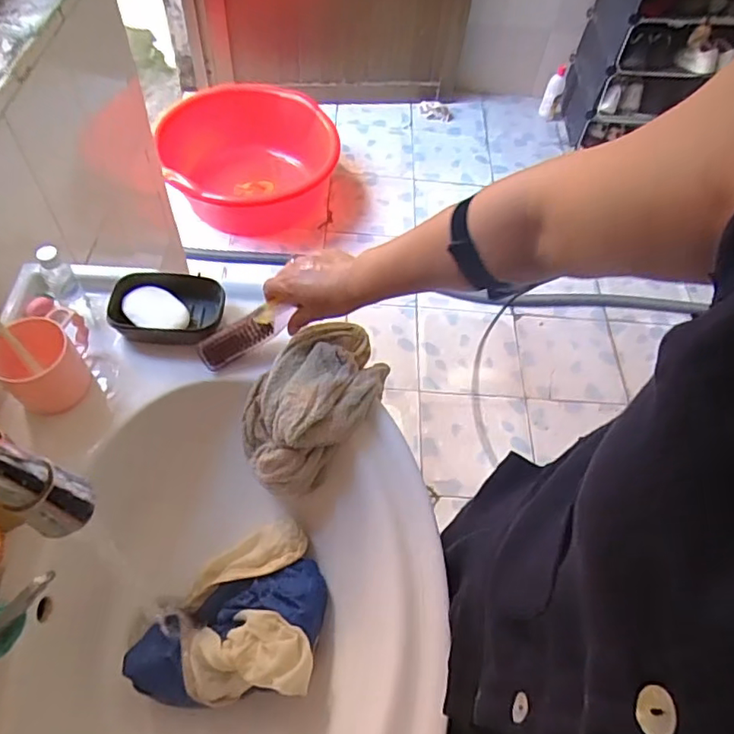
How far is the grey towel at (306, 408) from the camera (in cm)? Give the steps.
Endpoints: (363, 328), (256, 475)
Actual size ≈ 21.0 cm
Apparent size = sqrt((363 - 256)^2 + (475 - 328)^2) = 182 px
Focal length ≈ 570 px
Distance = focal length * actual size / apparent size = 570 * 21.0 / 182 = 65.8 cm
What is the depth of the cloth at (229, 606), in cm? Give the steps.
Endpoints: (123, 657), (314, 657)
Actual size ≈ 20.0 cm
Apparent size = 314 - 123 = 191 px
Distance = focal length * actual size / apparent size = 570 * 20.0 / 191 = 59.7 cm
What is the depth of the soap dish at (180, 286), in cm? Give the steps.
Endpoints: (107, 305), (223, 314)
Actual size ≈ 14.2 cm
Apparent size = sqrt((223 - 107)^2 + (314 - 305)^2) = 116 px
Distance = focal length * actual size / apparent size = 570 * 14.2 / 116 = 69.8 cm
